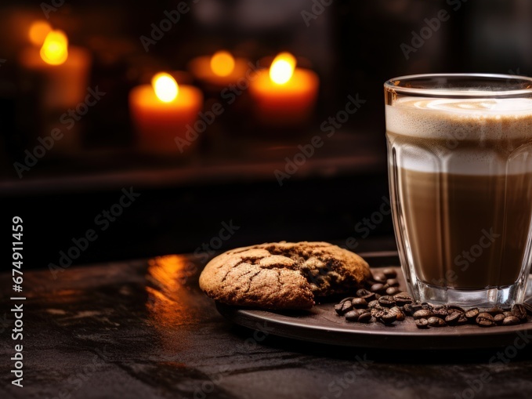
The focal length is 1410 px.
Prompt: Could you estimate how far the round wooden tray at (460,337) is from the camera? I need it in cm.
Response: The round wooden tray at (460,337) is at a depth of 68.0 centimeters.

Prompt: Roughly how long would you say the chocolate chip cookie at (282,274) is? I need it in cm.
Response: End to end, the chocolate chip cookie at (282,274) spans about 8.9 centimeters.

Prompt: How far from the tall glass mug at (467,183) is the round wooden tray at (460,337)? I need it in cm.
Response: The real-world distance between the round wooden tray at (460,337) and the tall glass mug at (467,183) is approximately 9.8 centimeters.

Prompt: Let me know the depth of the tall glass mug at (467,183). I need it in cm.
Response: In camera coordinates, the tall glass mug at (467,183) has a depth of 74.5 centimeters.

